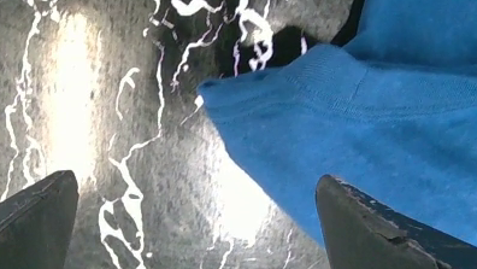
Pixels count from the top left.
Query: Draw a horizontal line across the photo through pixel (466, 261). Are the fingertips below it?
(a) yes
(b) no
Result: (b)
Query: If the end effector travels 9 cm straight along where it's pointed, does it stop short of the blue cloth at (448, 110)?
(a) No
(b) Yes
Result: (a)
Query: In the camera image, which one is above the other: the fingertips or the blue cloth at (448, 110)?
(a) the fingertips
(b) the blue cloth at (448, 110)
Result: (b)
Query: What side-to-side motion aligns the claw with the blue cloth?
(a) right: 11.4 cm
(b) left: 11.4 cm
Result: (a)
